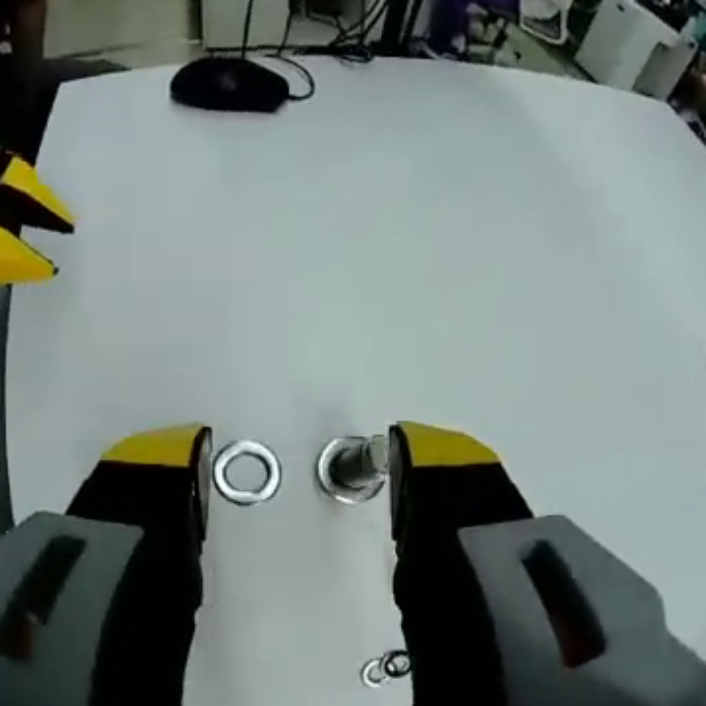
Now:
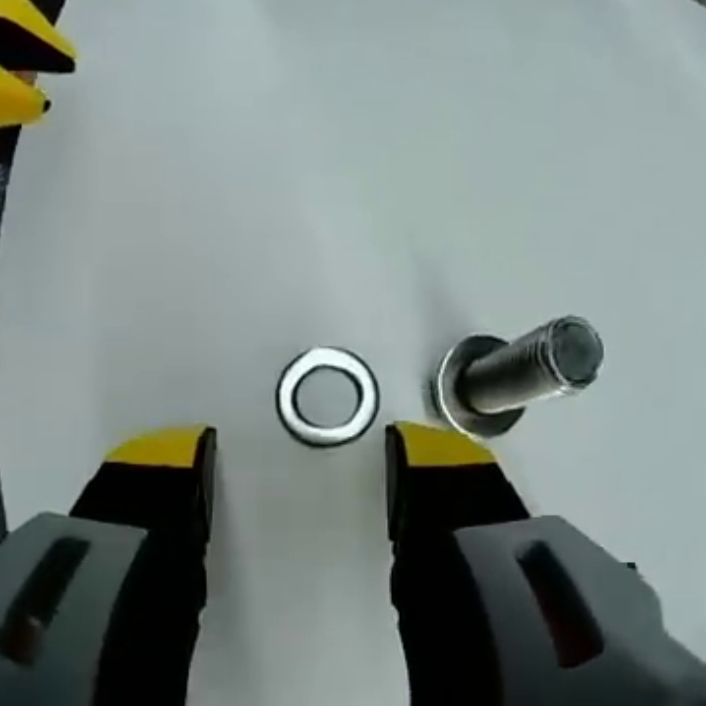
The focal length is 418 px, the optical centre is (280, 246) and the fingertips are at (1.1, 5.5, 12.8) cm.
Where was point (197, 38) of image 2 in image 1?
[161, 182]
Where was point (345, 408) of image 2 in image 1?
[259, 479]
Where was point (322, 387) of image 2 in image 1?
[244, 465]
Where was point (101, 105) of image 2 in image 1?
[87, 239]
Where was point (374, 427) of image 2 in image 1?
[280, 493]
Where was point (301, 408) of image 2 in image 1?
[230, 478]
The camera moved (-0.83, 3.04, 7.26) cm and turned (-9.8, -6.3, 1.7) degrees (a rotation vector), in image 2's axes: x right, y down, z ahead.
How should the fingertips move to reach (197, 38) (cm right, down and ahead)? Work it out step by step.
In image 1: (161, 182)
Lens distortion: too large to triangulate
Estimated depth: about 23.4 cm
Right of the camera: about -5.2 cm
Down from the camera: about -13.0 cm
Offset = (right, down, depth) - fingertips = (-5.2, -13.0, 23.4) - (1.1, 5.5, 12.8) = (-6.3, -18.5, 10.6) cm
If I closed now, would that point be between the fingertips? no
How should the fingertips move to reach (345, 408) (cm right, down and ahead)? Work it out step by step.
In image 1: (259, 479)
Lens distortion: too large to triangulate
Estimated depth: about 13.7 cm
Right of the camera: about 2.3 cm
Down from the camera: about 5.7 cm
Offset = (right, down, depth) - fingertips = (2.3, 5.7, 13.7) - (1.1, 5.5, 12.8) = (1.2, 0.2, 0.9) cm
If I closed now, would that point be between the fingertips? maybe
